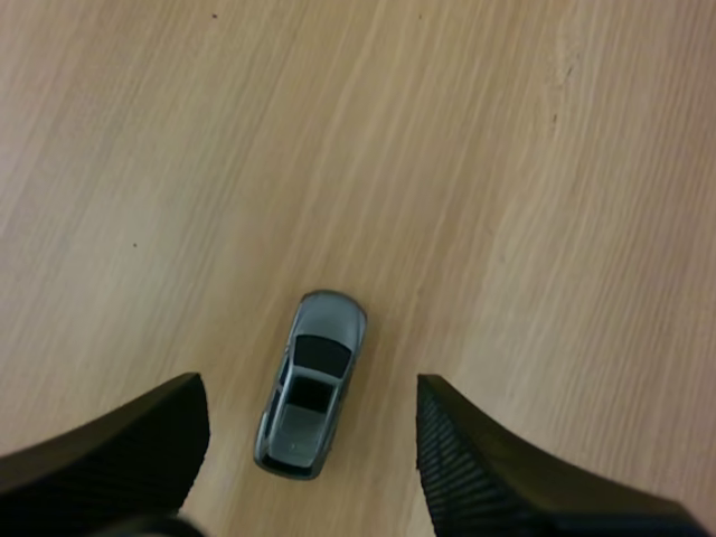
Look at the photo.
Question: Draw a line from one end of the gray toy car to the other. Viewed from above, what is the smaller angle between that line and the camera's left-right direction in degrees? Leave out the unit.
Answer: 72

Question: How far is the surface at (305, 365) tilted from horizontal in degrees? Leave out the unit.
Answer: 16

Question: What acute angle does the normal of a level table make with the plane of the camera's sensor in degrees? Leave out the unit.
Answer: 83

